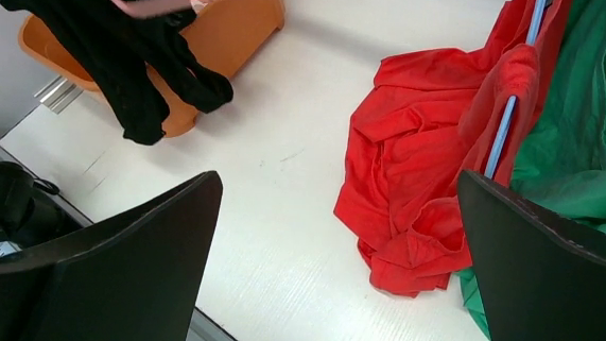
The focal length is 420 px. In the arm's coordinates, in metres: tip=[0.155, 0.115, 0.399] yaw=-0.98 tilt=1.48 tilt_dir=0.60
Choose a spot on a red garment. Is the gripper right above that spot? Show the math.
Red garment: at (426, 123)
Going straight down, the gripper lands at: (389, 339)
Error right in the picture: about 0.068 m
Error up in the picture: about 0.249 m
Picture right, in the arm's axes = (cos(yaw), sin(yaw)) = (cos(-0.98), sin(-0.98)) = (0.557, -0.830)
Picture up, in the arm's axes = (-sin(yaw), cos(yaw)) = (0.830, 0.557)
Move = error right * picture right + error up * picture up = 0.068 * (0.557, -0.830) + 0.249 * (0.830, 0.557) = (0.245, 0.082) m
Target = tip + move = (0.155, 0.115) + (0.245, 0.082) = (0.400, 0.197) m
Distance to move = sqrt(0.245^2 + 0.082^2) = 0.258 m
Lined up (within 0.02 m)? 0.258 >= 0.02, so no
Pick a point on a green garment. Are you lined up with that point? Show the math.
Green garment: at (598, 160)
Going straight down, the gripper lands at: (389, 339)
Error right in the picture: about 0.197 m
Error up in the picture: about 0.110 m
Picture right, in the arm's axes = (cos(yaw), sin(yaw)) = (cos(-0.98), sin(-0.98)) = (0.557, -0.830)
Picture up, in the arm's axes = (-sin(yaw), cos(yaw)) = (0.830, 0.557)
Move = error right * picture right + error up * picture up = 0.197 * (0.557, -0.830) + 0.110 * (0.830, 0.557) = (0.201, -0.102) m
Target = tip + move = (0.155, 0.115) + (0.201, -0.102) = (0.356, 0.013) m
Distance to move = sqrt(0.201^2 + (-0.102)^2) = 0.225 m
Lined up (within 0.02 m)? 0.225 >= 0.02, so no
